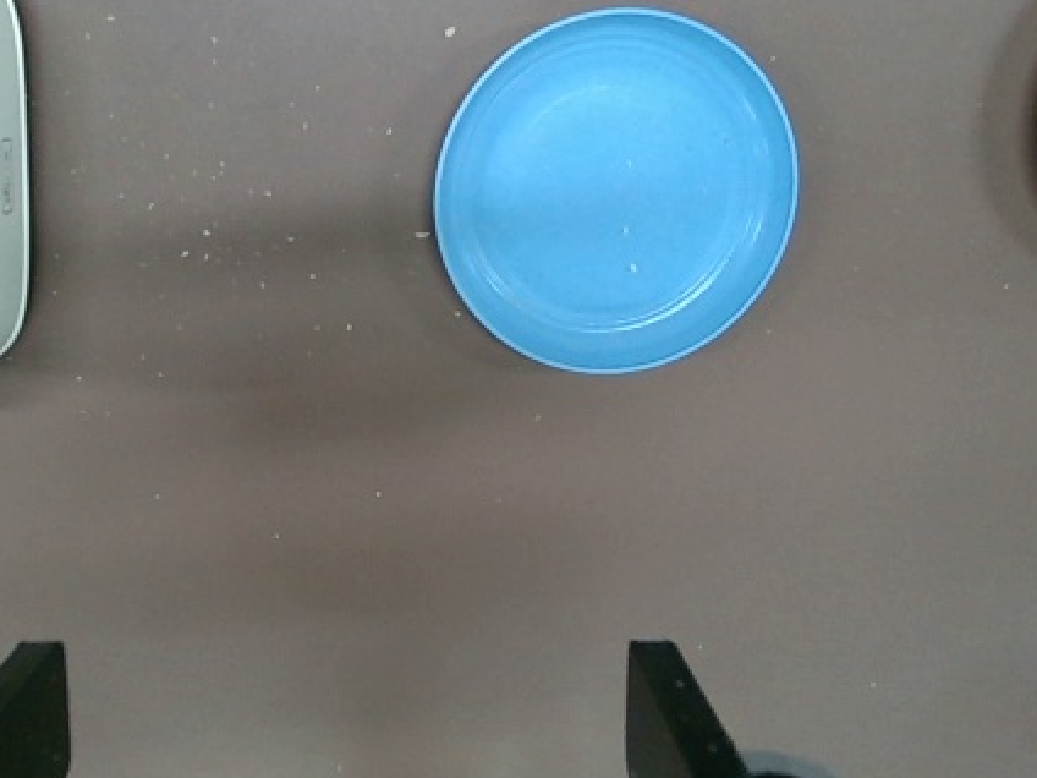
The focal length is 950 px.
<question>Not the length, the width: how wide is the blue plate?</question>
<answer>19.6 cm wide.</answer>
